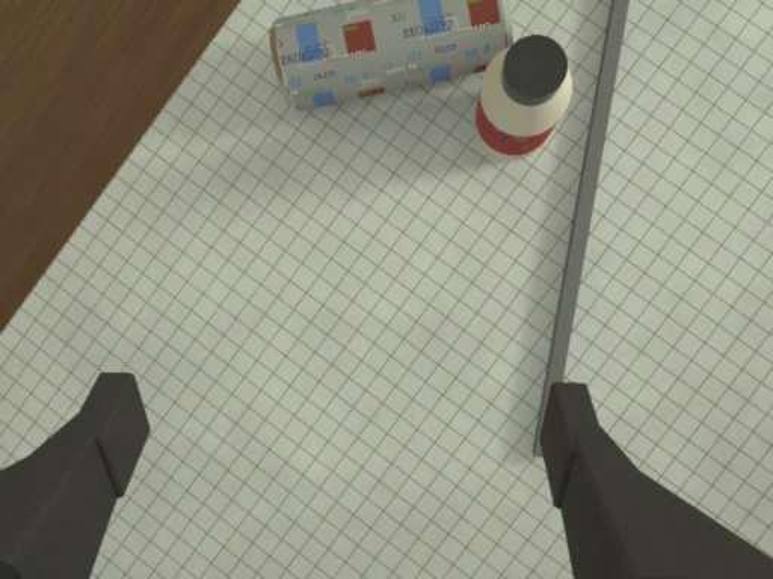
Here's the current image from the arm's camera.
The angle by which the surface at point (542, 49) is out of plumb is 90°.
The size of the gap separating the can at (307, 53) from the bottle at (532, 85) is 0.5 cm.
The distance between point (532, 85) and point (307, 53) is 13.0 cm.
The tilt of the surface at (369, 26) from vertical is 87°.
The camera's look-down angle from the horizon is 85°.
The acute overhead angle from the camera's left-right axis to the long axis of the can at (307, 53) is 11°.
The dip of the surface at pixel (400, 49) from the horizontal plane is 31°.
